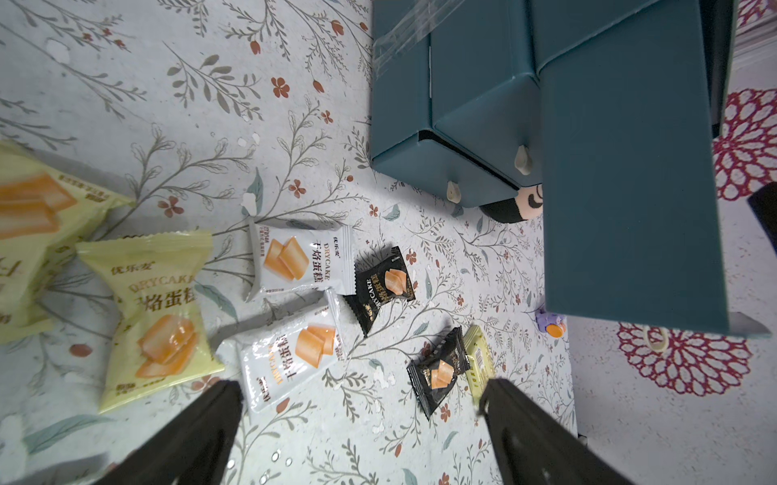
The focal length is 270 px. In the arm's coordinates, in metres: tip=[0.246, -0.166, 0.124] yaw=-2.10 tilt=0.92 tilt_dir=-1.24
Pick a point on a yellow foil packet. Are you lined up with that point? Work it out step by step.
Yellow foil packet: pixel (149, 268)
Spot straight below the gripper: (263, 348)
Gap right in the image ≈ -0.063 m
Gap up in the image ≈ 0.044 m
Image right, in the arm's axes = (cos(yaw), sin(yaw)) = (cos(-2.10), sin(-2.10)) = (-0.505, -0.863)
Image up, in the arm's axes = (-sin(yaw), cos(yaw)) = (0.863, -0.505)
Move = gap right × image right + gap up × image up = -0.063 × (-0.505, -0.863) + 0.044 × (0.863, -0.505) = (0.070, 0.032) m
New position = tip + move = (0.246, -0.166) + (0.070, 0.032) = (0.316, -0.134) m
Length of the move = √(0.070² + 0.032²) = 0.077 m
Lined up (within 0.02 m)? 0.077 ≥ 0.02, so no
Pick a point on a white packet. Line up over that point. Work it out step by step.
White packet: pixel (300, 258)
Spot straight below the gripper: (263, 348)
Gap right in the image ≈ 0.023 m
Gap up in the image ≈ 0.056 m
Image right, in the arm's axes = (cos(yaw), sin(yaw)) = (cos(-2.10), sin(-2.10)) = (-0.505, -0.863)
Image up, in the arm's axes = (-sin(yaw), cos(yaw)) = (0.863, -0.505)
Move = gap right × image right + gap up × image up = 0.023 × (-0.505, -0.863) + 0.056 × (0.863, -0.505) = (0.037, -0.048) m
New position = tip + move = (0.246, -0.166) + (0.037, -0.048) = (0.283, -0.214) m
Length of the move = √(0.037² + (-0.048)²) = 0.061 m
Already lined up (within 0.02 m)? 0.061 ≥ 0.02, so no
